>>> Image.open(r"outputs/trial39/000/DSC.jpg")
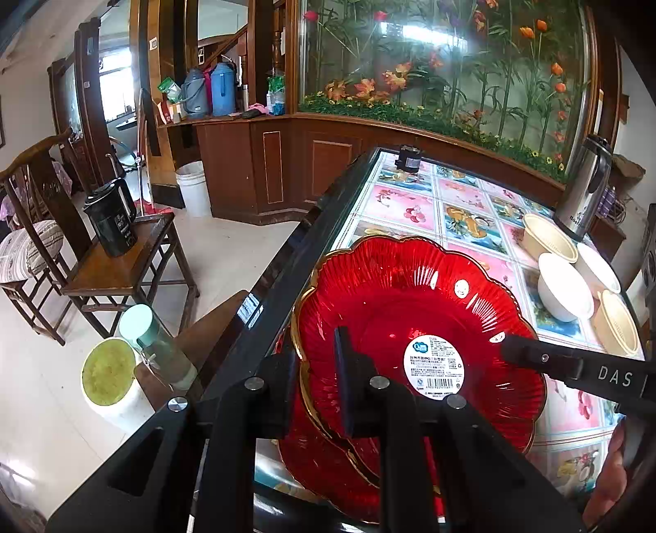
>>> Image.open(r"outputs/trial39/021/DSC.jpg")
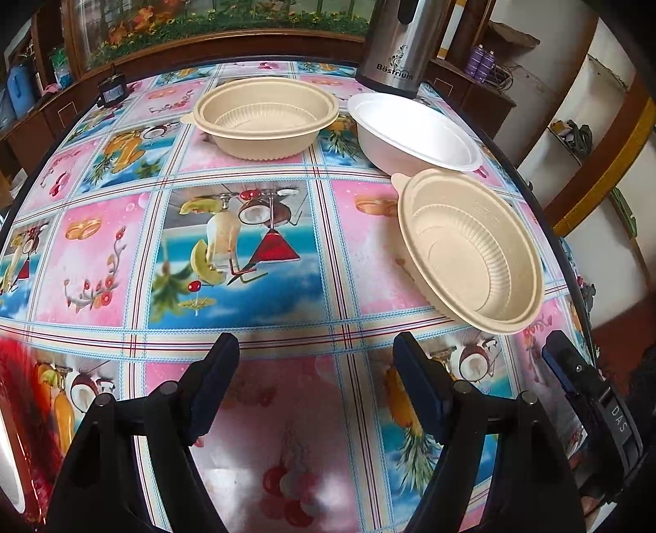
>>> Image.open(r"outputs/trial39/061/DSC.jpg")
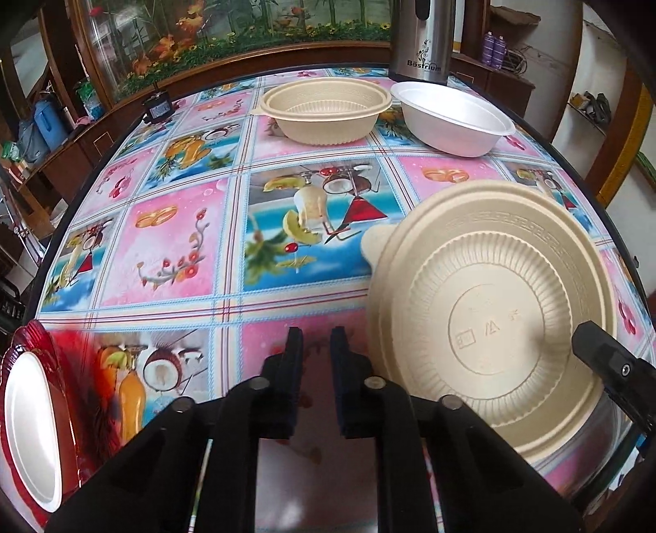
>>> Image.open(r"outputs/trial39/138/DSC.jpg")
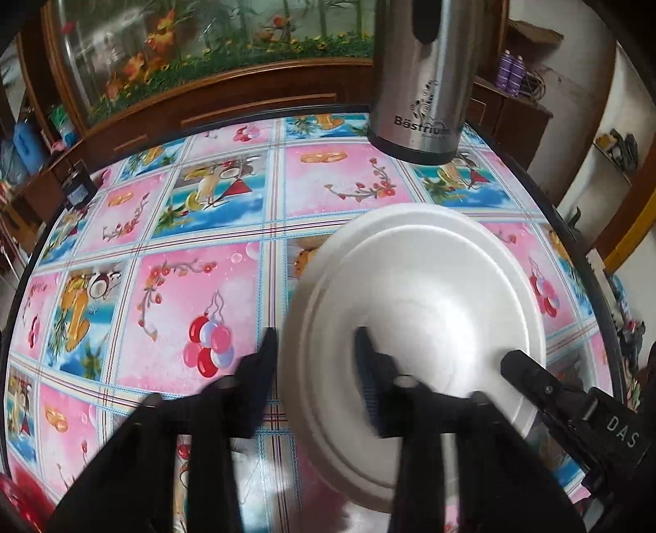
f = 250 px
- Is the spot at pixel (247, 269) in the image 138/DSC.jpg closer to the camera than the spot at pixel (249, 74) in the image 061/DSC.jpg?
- Yes
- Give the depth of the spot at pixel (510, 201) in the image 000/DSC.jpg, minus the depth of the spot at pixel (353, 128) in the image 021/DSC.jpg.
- 25.8 centimeters
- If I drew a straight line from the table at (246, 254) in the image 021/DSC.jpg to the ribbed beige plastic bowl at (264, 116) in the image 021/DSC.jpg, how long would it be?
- Approx. 19.1 centimeters
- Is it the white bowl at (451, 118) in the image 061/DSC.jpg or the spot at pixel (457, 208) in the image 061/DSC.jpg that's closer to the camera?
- The spot at pixel (457, 208) in the image 061/DSC.jpg
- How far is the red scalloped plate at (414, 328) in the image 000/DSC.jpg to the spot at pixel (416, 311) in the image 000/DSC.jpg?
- Approx. 1.5 centimeters
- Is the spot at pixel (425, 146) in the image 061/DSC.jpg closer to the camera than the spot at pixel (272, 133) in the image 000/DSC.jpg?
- Yes
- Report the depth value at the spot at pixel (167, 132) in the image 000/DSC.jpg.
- Approx. 141.4 centimeters
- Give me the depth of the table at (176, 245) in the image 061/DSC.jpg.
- Approx. 18.4 centimeters
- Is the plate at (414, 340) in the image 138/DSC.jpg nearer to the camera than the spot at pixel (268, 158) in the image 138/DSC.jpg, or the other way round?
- The plate at (414, 340) in the image 138/DSC.jpg
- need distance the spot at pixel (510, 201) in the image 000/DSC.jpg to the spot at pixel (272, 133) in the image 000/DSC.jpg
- Approx. 125.5 centimeters
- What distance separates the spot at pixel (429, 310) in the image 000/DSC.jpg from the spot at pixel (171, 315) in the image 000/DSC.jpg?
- Approx. 121.8 centimeters
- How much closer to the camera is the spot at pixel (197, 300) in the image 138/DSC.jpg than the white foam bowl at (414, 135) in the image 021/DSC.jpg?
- 8.9 centimeters
